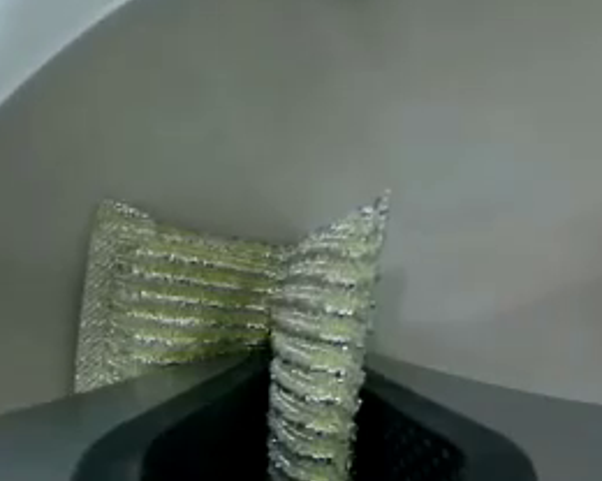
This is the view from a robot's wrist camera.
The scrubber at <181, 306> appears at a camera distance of 0.117 metres.
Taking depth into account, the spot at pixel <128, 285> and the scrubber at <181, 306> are 0.021 metres apart.
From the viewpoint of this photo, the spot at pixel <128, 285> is 0.116 metres away.
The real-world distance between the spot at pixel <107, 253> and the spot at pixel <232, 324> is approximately 0.051 metres.
